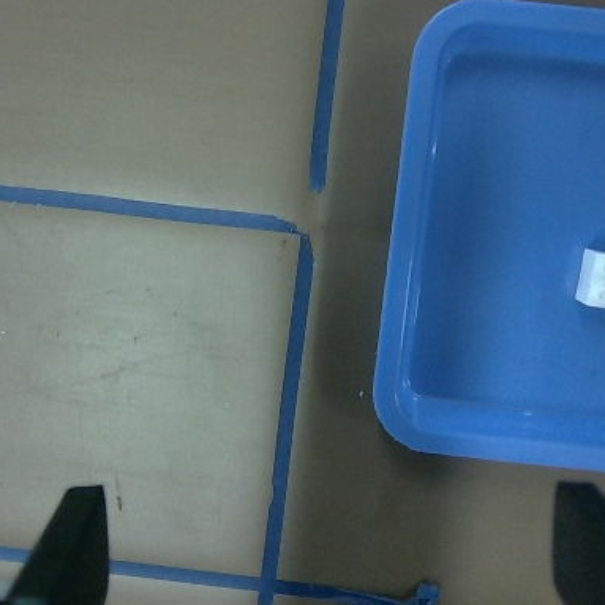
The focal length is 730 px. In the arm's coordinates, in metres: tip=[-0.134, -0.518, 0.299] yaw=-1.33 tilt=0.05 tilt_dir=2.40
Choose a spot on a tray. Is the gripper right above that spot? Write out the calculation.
Tray: at (408, 323)
Spot straight below the gripper: (315, 256)
Gap right in the picture ≈ 0.059 m
Gap up in the picture ≈ -0.041 m
Picture right, in the arm's axes = (cos(yaw), sin(yaw)) = (cos(-1.33), sin(-1.33)) = (0.238, -0.971)
Picture up, in the arm's axes = (-sin(yaw), cos(yaw)) = (0.971, 0.238)
Move = gap right · picture right + gap up · picture up = 0.059 · (0.238, -0.971) + (-0.041) · (0.971, 0.238) = (-0.026, -0.067) m
New position = tip + move = (-0.134, -0.518) + (-0.026, -0.067) = (-0.160, -0.585) m
Distance to move = √((-0.026)² + (-0.067)²) = 0.072 m
Lined up (within 0.02 m)? 0.072 ≥ 0.02, so no
